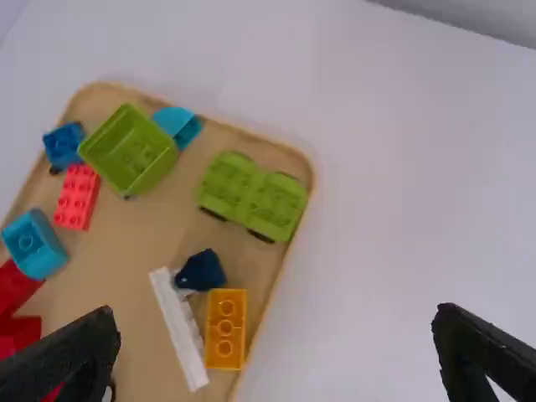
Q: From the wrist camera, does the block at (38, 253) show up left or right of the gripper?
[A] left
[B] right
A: A
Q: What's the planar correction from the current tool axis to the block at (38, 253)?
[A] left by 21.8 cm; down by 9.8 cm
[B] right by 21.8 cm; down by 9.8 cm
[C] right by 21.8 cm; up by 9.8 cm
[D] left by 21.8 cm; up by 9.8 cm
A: A
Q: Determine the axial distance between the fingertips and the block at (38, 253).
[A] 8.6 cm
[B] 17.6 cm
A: B
